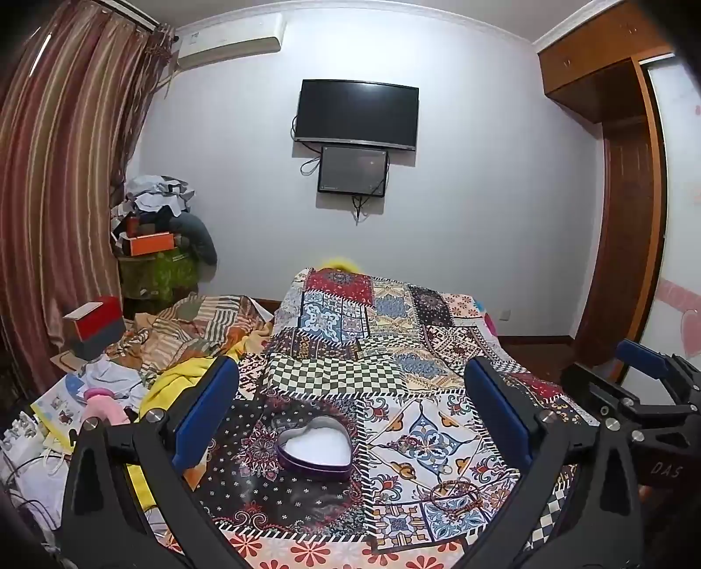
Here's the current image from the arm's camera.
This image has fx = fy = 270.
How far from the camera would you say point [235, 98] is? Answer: 1.39 m.
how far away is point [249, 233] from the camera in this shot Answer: 1.65 m.
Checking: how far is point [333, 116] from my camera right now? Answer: 1.39 m.
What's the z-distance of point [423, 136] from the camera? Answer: 1.47 m.
